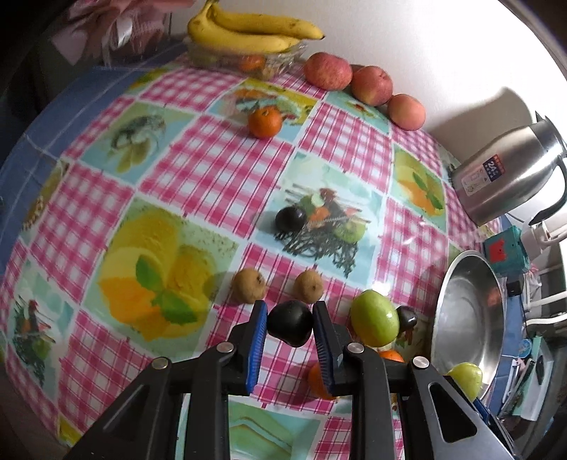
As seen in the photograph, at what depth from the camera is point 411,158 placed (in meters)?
0.283

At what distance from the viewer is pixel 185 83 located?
22.1 cm

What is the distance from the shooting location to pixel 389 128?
0.296 metres

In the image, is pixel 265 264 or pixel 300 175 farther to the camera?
pixel 300 175

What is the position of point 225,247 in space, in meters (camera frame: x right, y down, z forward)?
(-0.052, -0.002, 0.177)

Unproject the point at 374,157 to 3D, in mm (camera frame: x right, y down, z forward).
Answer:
(115, -121, 254)

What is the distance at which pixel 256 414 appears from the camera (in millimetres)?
139

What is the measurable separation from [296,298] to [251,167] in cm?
13.4

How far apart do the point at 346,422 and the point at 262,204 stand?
22.6 cm

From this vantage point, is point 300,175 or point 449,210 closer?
point 300,175

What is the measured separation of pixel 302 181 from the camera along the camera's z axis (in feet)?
0.709

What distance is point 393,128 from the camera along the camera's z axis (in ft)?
0.992

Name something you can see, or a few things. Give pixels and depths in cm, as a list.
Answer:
- plum (291, 323): 11.1 cm

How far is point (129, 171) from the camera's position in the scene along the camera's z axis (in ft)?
0.560

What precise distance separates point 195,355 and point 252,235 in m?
0.112

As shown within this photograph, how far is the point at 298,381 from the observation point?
158 mm

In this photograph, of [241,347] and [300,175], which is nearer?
[241,347]

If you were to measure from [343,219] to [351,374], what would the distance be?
171 millimetres
